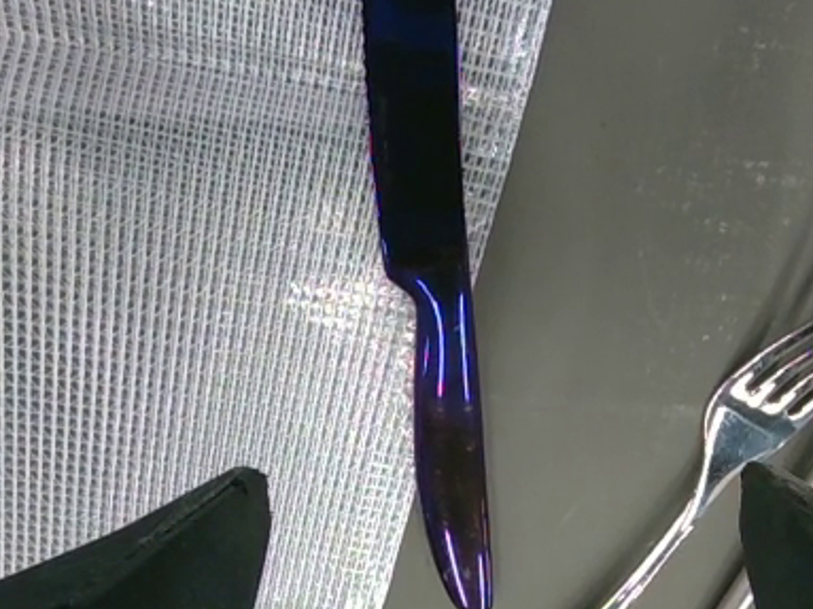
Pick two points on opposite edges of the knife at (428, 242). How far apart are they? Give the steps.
True span ≈ 1.8 cm
Endpoints: (382, 245), (465, 240)
Span in the image = √((465 - 382)² + (245 - 240)²) = 83 px
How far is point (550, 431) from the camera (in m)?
0.212
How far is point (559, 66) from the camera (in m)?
0.171
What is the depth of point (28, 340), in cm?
18.7
